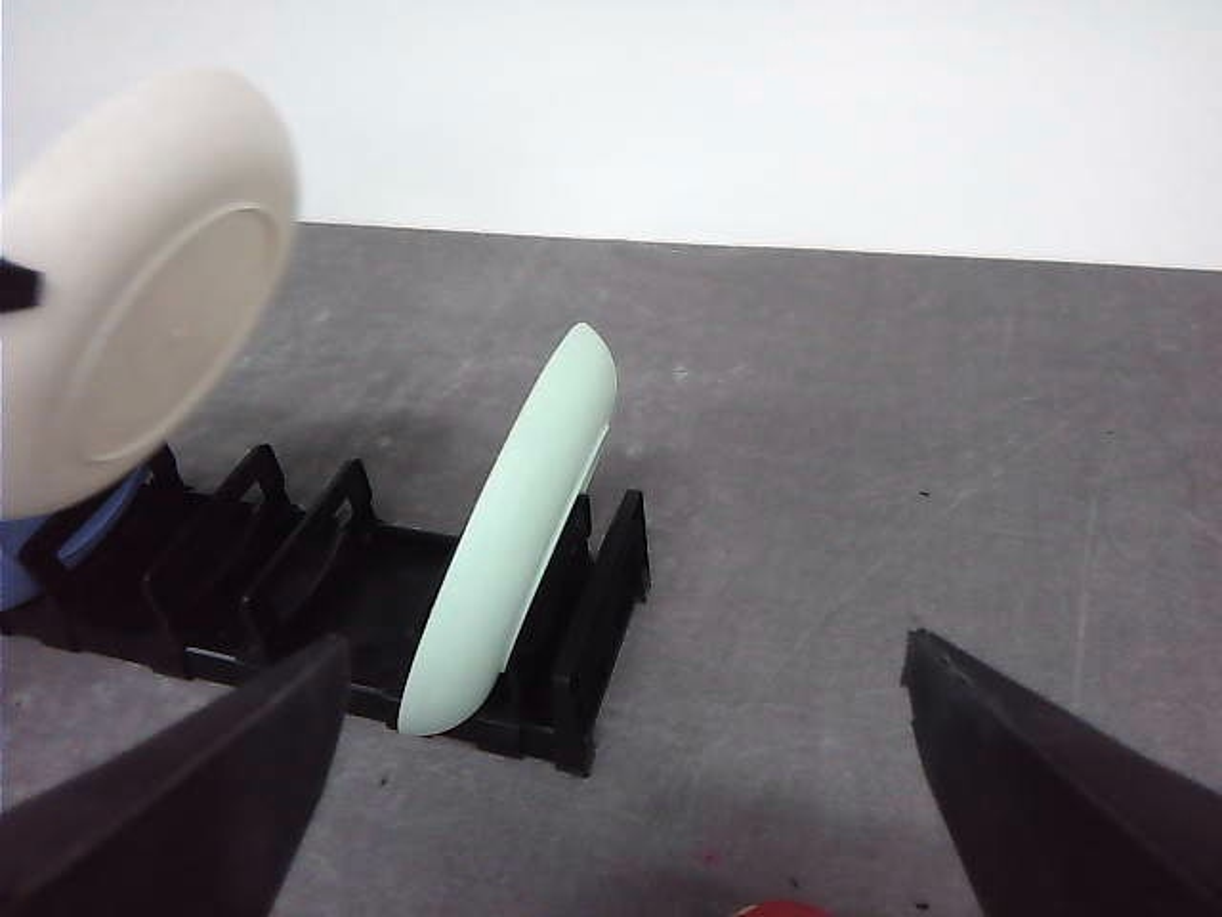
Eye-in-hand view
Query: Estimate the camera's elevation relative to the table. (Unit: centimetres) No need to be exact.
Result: 39 cm
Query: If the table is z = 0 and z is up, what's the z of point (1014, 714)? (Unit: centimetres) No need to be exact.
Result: 31 cm
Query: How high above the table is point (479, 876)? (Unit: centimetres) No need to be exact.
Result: 0 cm
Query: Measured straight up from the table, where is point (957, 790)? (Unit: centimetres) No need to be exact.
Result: 29 cm
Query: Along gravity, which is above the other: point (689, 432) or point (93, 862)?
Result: point (93, 862)
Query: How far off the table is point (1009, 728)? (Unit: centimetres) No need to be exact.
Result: 31 cm
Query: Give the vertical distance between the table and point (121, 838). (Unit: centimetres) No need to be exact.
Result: 32 cm
